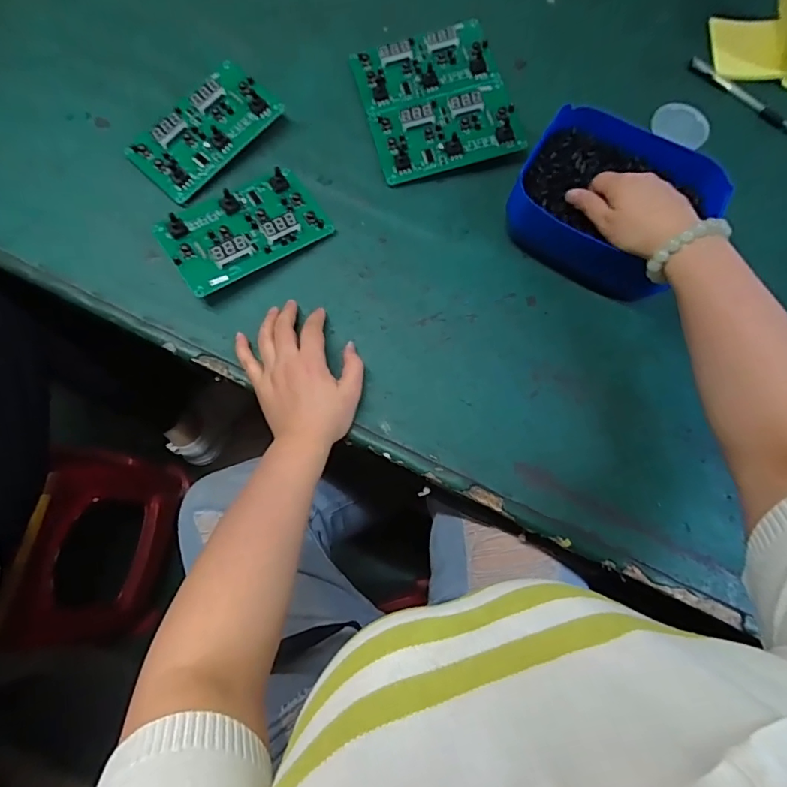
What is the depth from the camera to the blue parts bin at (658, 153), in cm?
51.2
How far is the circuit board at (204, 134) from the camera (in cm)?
55.8
